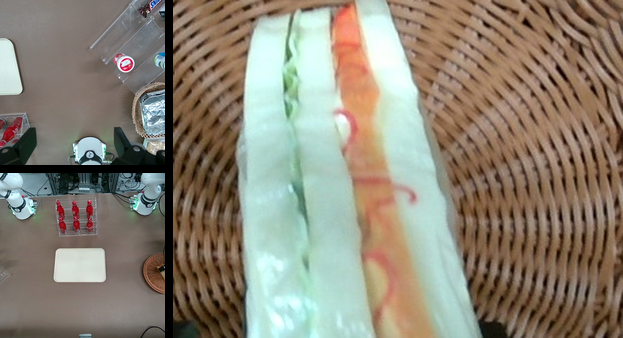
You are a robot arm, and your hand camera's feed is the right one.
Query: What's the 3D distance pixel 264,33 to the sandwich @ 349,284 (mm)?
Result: 94 mm
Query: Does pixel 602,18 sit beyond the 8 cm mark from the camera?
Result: yes
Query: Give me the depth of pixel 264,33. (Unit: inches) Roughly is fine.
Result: 7 in
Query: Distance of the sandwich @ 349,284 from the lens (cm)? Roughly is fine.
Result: 11 cm
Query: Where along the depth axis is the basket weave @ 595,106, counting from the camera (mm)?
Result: 204 mm
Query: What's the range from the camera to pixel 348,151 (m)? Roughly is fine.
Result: 0.13 m
